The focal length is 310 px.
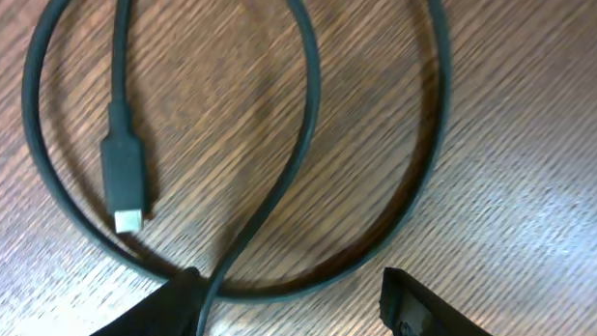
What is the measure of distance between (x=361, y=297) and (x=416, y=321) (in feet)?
0.123

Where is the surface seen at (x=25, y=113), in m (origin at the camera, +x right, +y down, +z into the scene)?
(-0.088, -0.018, 0.099)

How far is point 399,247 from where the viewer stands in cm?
10.9

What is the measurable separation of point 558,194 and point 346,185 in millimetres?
76

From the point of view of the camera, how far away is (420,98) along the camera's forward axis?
0.106m

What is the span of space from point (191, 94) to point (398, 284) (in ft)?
0.283

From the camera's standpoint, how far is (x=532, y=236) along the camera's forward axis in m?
0.110

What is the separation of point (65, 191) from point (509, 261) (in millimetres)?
154

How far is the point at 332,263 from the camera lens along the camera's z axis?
0.108m

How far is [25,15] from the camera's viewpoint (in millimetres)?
100

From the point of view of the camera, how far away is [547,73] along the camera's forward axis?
108 millimetres

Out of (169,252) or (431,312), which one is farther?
(169,252)

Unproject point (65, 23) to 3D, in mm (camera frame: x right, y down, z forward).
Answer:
(-76, -47, 101)

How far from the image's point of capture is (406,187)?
0.108 m

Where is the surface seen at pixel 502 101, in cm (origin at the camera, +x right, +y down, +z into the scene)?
(7.0, -2.3, 10.7)

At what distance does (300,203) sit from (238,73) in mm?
48

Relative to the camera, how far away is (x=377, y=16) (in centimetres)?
10.4

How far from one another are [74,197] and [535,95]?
16.1 centimetres

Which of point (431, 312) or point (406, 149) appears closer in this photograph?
point (431, 312)

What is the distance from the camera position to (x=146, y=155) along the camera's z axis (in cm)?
10.4
